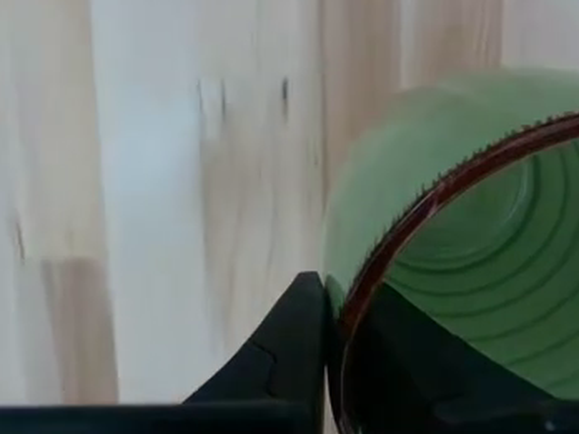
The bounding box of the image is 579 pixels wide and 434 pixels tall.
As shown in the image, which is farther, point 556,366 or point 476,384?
point 556,366

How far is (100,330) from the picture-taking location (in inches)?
9.84

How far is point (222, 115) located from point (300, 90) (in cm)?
3.6

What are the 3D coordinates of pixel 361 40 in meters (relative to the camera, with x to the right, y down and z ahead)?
(0.031, -0.075, 0.229)

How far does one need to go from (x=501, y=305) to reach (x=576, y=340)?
0.019m

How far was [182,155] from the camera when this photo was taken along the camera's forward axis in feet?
0.774

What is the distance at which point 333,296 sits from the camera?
9.4 centimetres

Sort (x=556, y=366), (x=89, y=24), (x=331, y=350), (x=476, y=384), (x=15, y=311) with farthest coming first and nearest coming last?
1. (x=15, y=311)
2. (x=89, y=24)
3. (x=556, y=366)
4. (x=331, y=350)
5. (x=476, y=384)

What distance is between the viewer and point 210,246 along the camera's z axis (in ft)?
0.800

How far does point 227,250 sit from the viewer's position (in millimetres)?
244

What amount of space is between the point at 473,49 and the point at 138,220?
0.164 meters

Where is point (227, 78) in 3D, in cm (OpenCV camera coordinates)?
(-2.7, -5.9, 23.0)

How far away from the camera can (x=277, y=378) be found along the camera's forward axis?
64mm

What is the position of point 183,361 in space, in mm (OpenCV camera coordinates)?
(-50, 68, 254)

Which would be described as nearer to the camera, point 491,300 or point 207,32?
point 491,300

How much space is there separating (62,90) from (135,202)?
2.25 inches

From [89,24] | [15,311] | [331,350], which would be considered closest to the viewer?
[331,350]

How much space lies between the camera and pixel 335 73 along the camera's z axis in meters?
0.231

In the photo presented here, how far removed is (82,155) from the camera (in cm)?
23.5

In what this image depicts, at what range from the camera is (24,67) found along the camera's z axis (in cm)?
22.7

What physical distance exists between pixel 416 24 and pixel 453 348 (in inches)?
7.39

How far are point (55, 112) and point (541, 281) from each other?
0.200 metres
